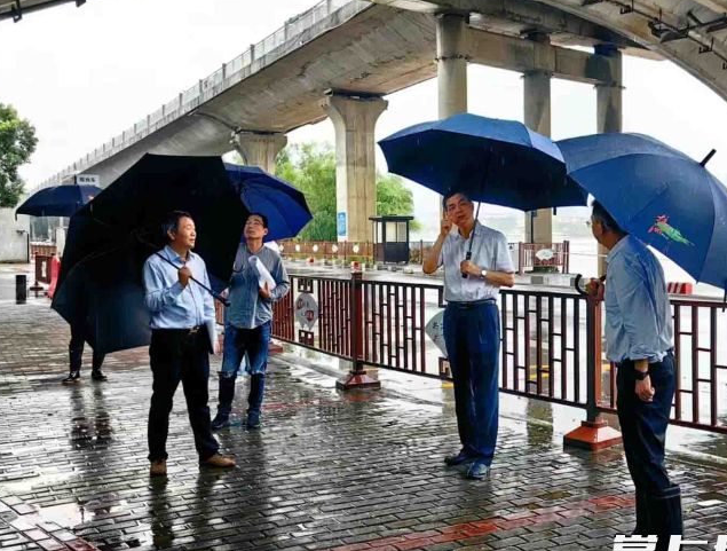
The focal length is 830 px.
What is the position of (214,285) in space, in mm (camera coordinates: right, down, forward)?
(-1104, 76, 6195)

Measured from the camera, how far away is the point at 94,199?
18.2ft

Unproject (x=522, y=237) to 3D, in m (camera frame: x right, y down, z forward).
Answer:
(7.10, -1.69, 36.80)

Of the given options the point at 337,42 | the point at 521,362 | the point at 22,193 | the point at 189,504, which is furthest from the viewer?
the point at 22,193

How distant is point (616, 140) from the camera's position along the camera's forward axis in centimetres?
405

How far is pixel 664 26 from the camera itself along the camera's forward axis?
2778 cm

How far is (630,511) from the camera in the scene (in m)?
5.01

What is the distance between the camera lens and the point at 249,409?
292 inches

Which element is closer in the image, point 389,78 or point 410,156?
point 410,156

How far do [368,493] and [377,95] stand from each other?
136 feet

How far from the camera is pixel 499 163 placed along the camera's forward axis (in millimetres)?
5856

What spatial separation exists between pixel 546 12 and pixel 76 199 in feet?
75.7

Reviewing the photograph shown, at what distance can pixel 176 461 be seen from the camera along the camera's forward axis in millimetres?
6350

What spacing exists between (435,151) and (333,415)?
302cm

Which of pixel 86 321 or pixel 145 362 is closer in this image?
pixel 86 321

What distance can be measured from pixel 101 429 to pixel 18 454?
925 millimetres

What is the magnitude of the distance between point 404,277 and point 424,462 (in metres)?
22.0

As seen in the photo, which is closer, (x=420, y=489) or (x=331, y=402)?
(x=420, y=489)

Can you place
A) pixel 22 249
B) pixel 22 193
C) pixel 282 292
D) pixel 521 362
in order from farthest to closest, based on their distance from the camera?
pixel 22 249
pixel 22 193
pixel 521 362
pixel 282 292

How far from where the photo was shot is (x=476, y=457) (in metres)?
5.83

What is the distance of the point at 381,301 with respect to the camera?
914cm

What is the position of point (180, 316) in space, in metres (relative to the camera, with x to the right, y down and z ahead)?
(-1.26, 0.28, 5.74)

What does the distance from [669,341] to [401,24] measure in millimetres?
30774
